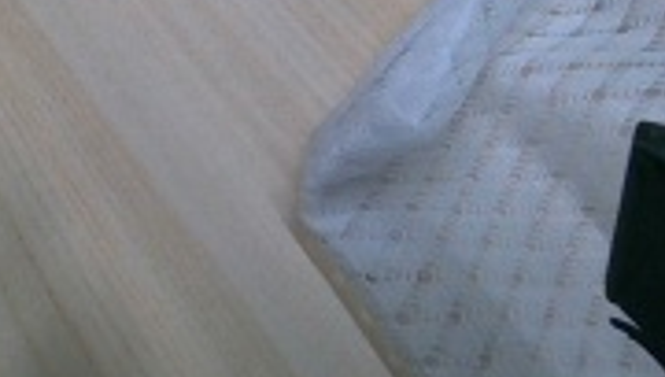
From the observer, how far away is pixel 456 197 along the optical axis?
5.20 inches

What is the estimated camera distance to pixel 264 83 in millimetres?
138

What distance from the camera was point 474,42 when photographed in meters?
0.135

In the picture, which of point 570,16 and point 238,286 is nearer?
point 238,286

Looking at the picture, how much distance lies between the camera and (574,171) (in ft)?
0.453

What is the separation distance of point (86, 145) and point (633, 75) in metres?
0.090

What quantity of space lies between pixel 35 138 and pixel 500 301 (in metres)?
0.076

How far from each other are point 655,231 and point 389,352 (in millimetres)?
45

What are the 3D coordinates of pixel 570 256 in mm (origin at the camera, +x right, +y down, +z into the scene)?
(35, 10, 132)

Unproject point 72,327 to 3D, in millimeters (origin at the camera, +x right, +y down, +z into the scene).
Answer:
(-38, 20, 116)

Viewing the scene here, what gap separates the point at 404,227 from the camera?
0.128m

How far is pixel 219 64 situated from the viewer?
13.8 cm

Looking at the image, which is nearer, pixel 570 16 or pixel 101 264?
pixel 101 264

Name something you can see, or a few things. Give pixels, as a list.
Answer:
- mesh bag [589,109]

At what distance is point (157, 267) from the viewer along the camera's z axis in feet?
0.398

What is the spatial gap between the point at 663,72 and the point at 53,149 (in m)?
0.100

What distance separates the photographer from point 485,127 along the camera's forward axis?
0.454 ft
